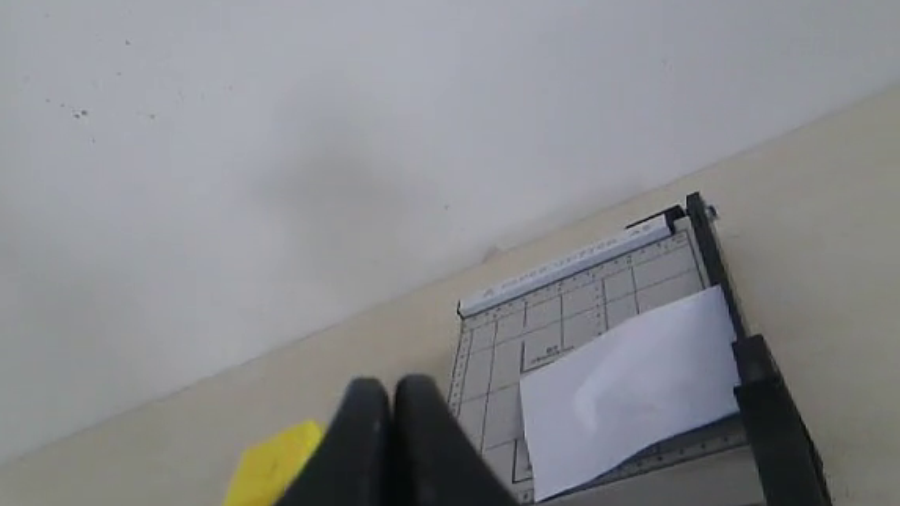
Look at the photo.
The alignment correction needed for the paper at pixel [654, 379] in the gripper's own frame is 138 millimetres right and 144 millimetres down.
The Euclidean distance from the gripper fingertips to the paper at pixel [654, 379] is 317 millimetres.
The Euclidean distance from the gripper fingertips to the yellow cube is 423 millimetres.
